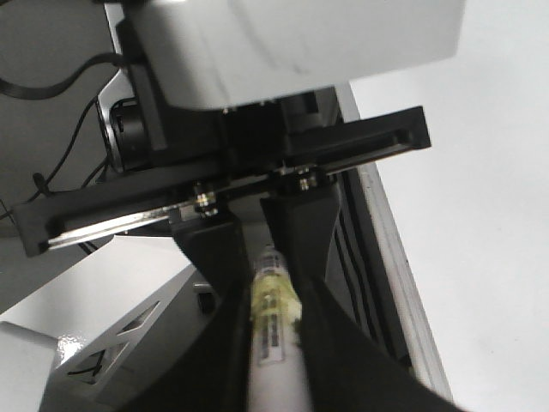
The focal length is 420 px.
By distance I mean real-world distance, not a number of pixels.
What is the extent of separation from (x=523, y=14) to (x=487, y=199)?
0.23m

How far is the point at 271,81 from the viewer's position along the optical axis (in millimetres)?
74

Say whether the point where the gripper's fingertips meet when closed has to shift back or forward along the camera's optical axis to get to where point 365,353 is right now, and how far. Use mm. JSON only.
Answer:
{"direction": "back", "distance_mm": 40}

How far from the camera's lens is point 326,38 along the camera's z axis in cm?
7.1

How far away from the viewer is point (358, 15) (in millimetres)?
71

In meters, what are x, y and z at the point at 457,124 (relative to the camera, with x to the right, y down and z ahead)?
(0.175, -0.070, 0.413)

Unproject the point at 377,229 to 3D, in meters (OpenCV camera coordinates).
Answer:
(0.092, 0.030, 0.392)

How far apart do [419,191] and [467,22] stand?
0.23 meters

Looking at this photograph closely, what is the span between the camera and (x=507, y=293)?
305 mm

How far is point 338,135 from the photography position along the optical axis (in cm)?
14.8

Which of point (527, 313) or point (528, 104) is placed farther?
point (528, 104)

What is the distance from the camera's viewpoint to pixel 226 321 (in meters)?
0.09

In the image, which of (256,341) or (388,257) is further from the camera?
(388,257)

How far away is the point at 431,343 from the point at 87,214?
269 mm

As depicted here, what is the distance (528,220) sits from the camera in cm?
32.4

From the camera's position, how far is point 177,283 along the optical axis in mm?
494

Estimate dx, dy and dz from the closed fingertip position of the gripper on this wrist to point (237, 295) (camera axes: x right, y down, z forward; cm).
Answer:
(-1.1, -0.8, -1.6)

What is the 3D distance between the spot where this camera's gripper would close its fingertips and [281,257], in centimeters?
2.7

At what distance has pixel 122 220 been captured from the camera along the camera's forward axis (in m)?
0.14

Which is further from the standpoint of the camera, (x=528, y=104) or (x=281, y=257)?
(x=528, y=104)

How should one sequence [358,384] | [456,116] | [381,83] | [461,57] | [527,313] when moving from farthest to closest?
[381,83], [461,57], [456,116], [527,313], [358,384]

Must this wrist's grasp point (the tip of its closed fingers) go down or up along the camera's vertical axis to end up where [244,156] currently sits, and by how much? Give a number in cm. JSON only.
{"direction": "up", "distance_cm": 4.5}

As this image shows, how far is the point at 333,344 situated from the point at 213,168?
7.7 centimetres

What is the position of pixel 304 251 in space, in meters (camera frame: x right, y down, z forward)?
(0.010, 0.021, 0.157)

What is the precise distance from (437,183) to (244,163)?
0.981ft

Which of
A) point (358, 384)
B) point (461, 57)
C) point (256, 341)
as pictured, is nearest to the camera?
point (358, 384)

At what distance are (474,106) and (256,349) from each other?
15.70 inches
